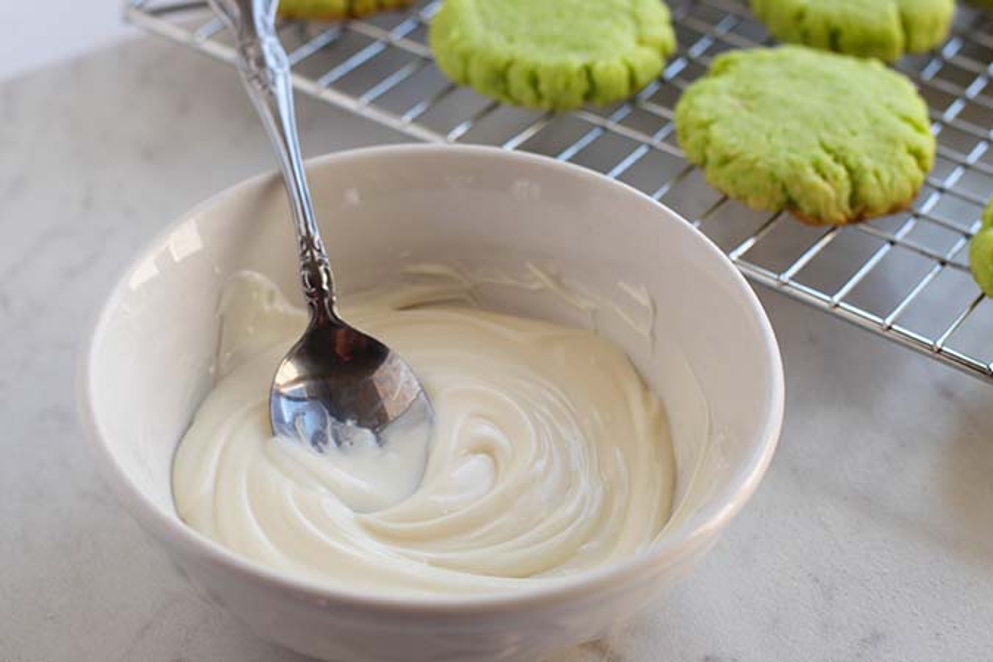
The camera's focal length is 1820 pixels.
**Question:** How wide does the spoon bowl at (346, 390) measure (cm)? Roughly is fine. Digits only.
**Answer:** 4

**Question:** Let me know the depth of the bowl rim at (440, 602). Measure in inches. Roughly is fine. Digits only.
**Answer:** 13

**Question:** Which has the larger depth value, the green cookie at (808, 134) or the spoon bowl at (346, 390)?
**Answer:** green cookie

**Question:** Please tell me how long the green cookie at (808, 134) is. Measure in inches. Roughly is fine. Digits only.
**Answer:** 3

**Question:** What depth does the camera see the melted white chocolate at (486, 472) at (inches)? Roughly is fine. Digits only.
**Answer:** 15

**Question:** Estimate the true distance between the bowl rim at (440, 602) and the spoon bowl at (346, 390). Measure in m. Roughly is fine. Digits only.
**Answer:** 0.09

